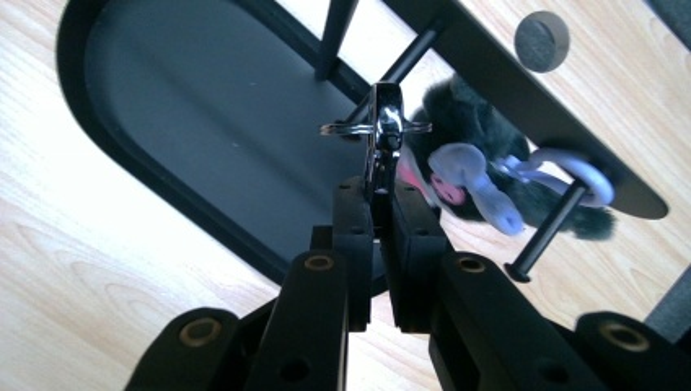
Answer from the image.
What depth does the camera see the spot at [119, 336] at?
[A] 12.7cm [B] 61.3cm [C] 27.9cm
C
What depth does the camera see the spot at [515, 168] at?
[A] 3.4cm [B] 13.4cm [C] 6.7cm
B
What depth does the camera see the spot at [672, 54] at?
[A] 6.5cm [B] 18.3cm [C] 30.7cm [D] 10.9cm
C
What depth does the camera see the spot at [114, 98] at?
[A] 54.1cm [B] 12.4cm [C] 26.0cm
C
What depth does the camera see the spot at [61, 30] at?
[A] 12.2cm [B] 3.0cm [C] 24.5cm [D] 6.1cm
C
